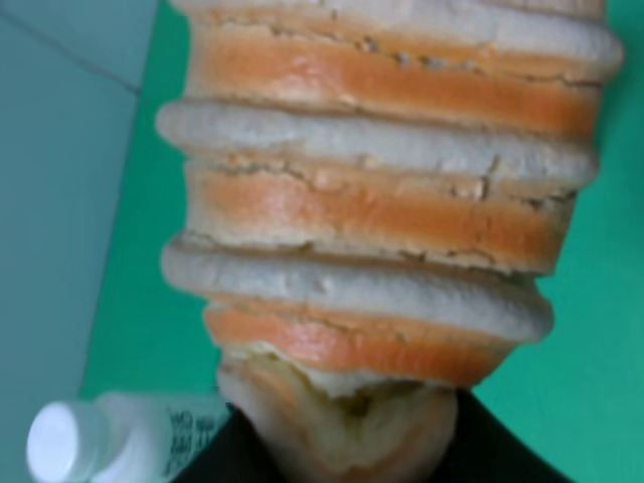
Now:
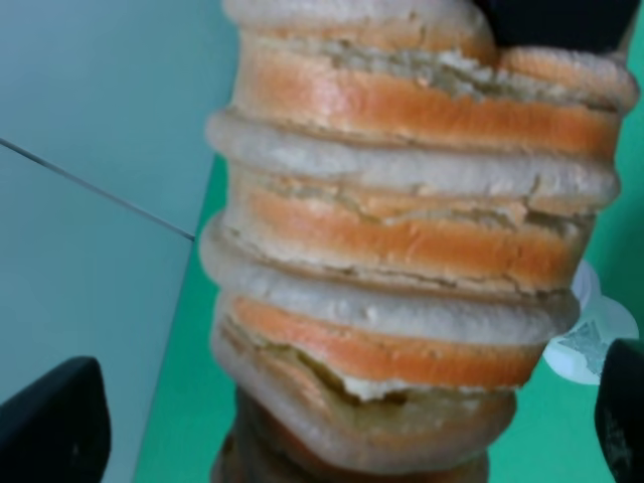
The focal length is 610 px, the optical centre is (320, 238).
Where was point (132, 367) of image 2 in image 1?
[84, 226]
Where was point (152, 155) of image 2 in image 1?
out of view
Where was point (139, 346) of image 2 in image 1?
[90, 205]
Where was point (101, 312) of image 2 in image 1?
[47, 168]
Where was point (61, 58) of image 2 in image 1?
out of view
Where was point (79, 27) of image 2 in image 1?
out of view
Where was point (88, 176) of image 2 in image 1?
[20, 19]
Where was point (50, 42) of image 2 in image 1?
out of view
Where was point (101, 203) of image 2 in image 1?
[37, 50]
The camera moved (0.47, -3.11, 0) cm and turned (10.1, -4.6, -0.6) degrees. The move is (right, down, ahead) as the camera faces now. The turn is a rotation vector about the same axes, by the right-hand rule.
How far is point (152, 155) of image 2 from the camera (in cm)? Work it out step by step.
In image 1: out of view, so can't triangulate
Depth by eye ≈ 54.5 cm
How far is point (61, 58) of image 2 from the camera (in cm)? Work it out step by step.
In image 1: out of view, so can't triangulate
Depth by eye ≈ 48.0 cm
